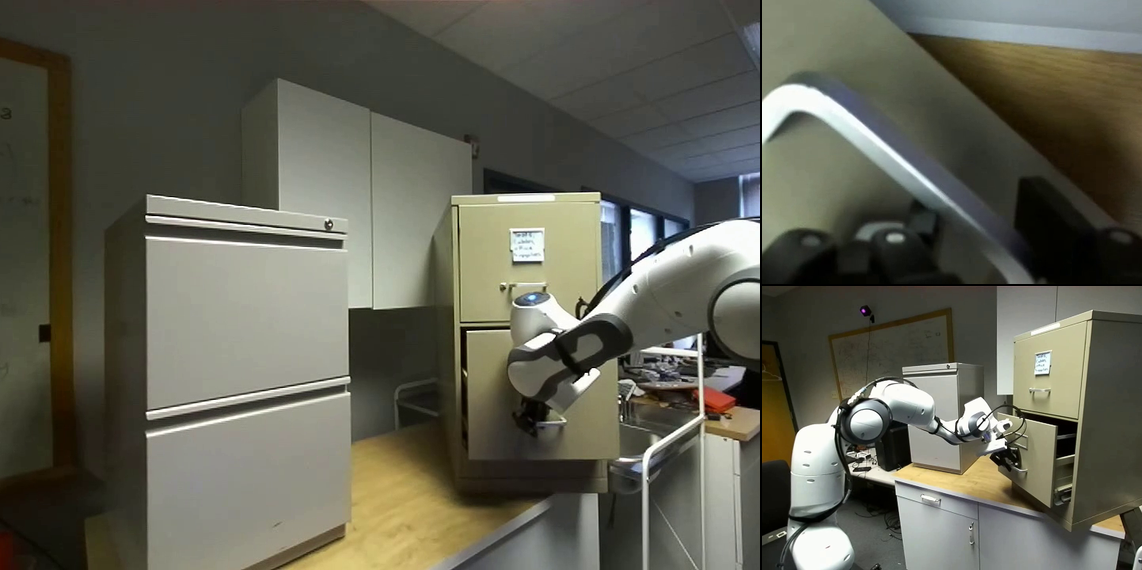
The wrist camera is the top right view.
Is it the case that the handle at (x=885, y=142) is closer to the camera than point (x=781, y=35)?
Yes
Say how far point (x=983, y=233) is from point (x=907, y=84). A rough figure will do.
8 cm
What's the z-distance of point (x=983, y=233) from the camera? A rough figure will do.
15 cm
Point (x=782, y=25) — depth? A rough figure will do.
18 cm
I want to know how far point (x=840, y=41) is from the camera. A rough figure will do.
20 cm
How much farther from the camera is point (x=892, y=87) than point (x=1041, y=190)? A rough figure will do.
4 cm
